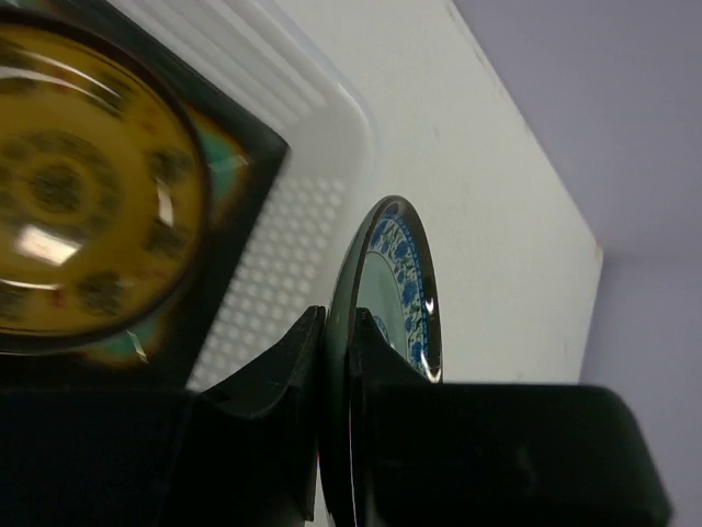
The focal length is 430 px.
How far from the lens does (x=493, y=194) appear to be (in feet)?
1.93

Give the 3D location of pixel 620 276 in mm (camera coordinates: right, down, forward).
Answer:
(566, 14, 903)

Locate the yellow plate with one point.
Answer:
[89,198]

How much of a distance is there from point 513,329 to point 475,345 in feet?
0.35

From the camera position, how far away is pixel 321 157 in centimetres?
30.3

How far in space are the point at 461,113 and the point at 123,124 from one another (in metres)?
0.41

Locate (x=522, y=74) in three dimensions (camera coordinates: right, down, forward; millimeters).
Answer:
(216, -250, 545)

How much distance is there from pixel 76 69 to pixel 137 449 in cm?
24.6

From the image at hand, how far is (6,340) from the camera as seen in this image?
0.20 meters

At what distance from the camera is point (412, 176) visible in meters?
0.47

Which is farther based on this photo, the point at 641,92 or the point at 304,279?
the point at 641,92

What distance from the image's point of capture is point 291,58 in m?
0.24

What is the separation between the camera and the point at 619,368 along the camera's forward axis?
877 mm

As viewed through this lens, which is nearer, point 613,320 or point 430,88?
point 430,88

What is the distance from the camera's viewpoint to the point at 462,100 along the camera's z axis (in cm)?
52.9

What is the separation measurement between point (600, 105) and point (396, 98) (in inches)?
11.44

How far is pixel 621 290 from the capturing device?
0.95 metres

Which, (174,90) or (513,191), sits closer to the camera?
(174,90)
